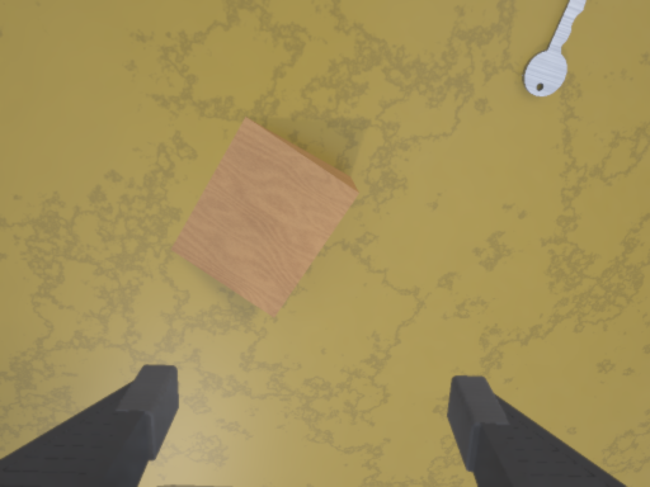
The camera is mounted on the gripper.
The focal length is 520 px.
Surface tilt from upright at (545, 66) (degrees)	90
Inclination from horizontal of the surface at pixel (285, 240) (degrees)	20
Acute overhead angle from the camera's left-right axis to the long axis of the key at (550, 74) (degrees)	82
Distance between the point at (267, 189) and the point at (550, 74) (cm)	15.1
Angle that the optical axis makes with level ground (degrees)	61
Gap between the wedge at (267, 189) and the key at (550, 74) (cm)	9.8
